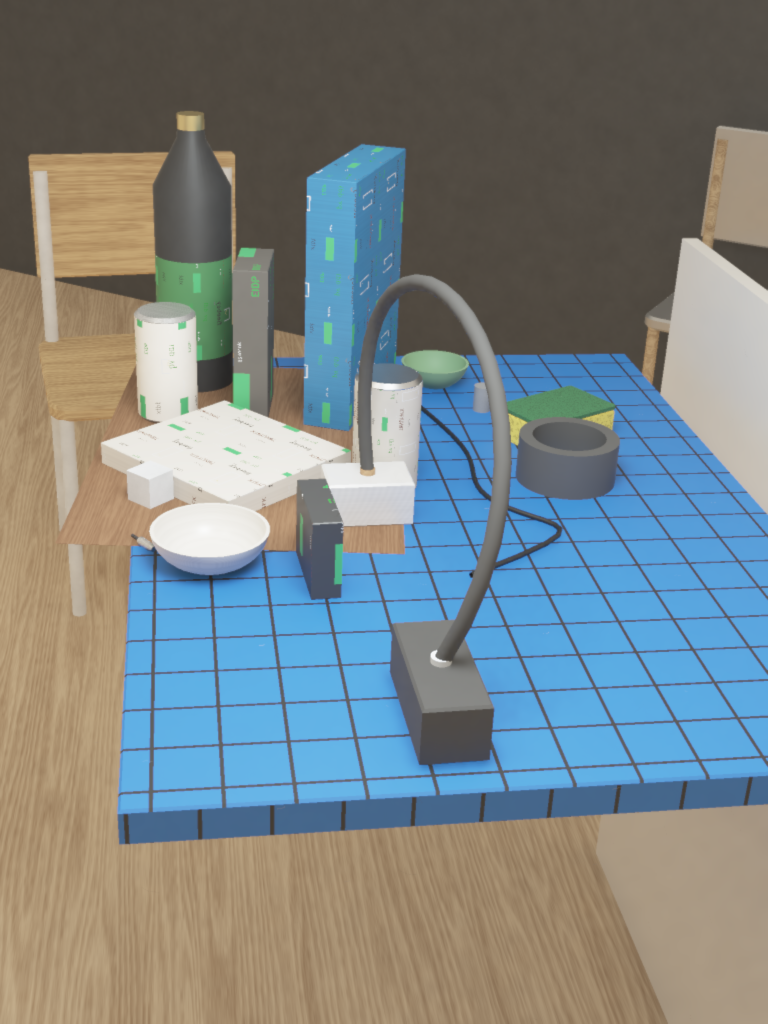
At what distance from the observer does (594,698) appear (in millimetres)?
1031

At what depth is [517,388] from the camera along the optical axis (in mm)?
1627

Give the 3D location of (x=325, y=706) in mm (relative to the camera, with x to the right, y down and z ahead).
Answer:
(-44, 146, 1007)

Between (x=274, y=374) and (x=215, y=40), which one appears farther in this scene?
(x=215, y=40)

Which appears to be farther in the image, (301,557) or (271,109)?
(271,109)

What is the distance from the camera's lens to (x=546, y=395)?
1.503 metres

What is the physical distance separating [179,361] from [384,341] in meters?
0.257

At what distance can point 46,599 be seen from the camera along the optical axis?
2799mm

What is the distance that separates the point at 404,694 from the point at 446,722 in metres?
0.065

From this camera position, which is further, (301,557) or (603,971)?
(603,971)

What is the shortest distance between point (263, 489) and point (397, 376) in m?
0.170

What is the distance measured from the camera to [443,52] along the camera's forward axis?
3.780 meters

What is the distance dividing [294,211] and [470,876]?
264.3 cm

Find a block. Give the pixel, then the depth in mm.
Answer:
[150,484], 1282 mm

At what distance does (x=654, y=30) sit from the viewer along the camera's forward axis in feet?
11.410

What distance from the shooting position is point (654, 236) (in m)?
3.682

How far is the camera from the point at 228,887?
2047mm

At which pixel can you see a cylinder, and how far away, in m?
(480, 398), 1.544 m

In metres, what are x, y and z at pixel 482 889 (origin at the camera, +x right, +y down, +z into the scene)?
(0.152, 0.583, 2.066)
